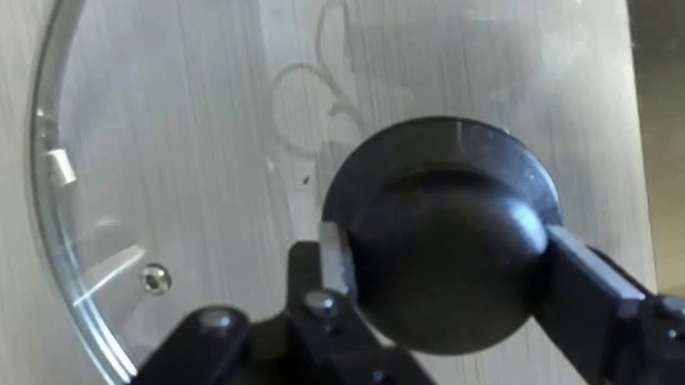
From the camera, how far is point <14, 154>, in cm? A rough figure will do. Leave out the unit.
26
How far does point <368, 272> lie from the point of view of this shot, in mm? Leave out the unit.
155
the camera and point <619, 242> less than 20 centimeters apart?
no
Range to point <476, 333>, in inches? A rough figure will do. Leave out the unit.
6
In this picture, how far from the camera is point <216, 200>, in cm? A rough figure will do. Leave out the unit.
26
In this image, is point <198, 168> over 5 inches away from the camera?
yes
